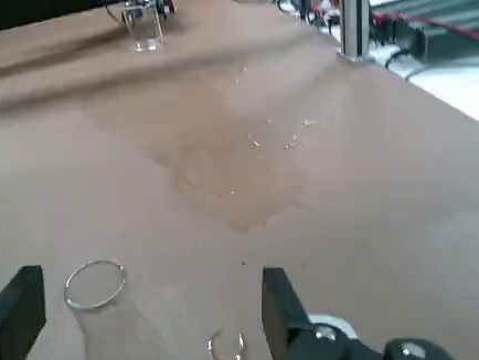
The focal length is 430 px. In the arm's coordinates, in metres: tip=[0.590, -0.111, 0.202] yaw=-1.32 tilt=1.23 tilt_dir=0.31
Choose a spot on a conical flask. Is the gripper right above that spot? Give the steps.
Conical flask: pixel (127, 356)
Spot straight below the gripper: below the image
Offset right in the image ≈ -0.073 m
Offset up in the image ≈ 0.116 m
Image right, in the arm's axes = (cos(yaw), sin(yaw)) = (cos(-1.32), sin(-1.32)) = (0.248, -0.969)
Image up, in the arm's axes = (-sin(yaw), cos(yaw)) = (0.969, 0.248)
Move = offset right * image right + offset up * image up = -0.073 * (0.248, -0.969) + 0.116 * (0.969, 0.248) = (0.094, 0.100) m
Goal = tip + move = (0.590, -0.111) + (0.094, 0.100) = (0.684, -0.011) m
Distance to move = sqrt(0.094^2 + 0.100^2) = 0.137 m
Lined up (within 0.02 m)? 0.137 >= 0.02, so no
